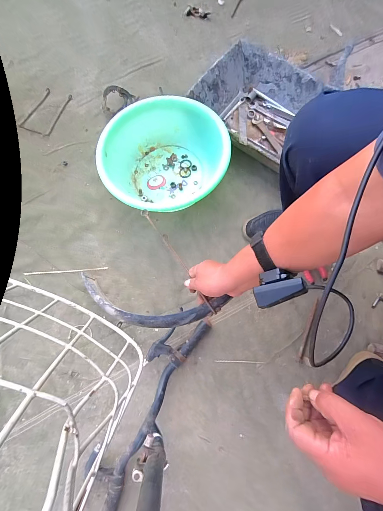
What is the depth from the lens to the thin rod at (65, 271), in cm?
70.5
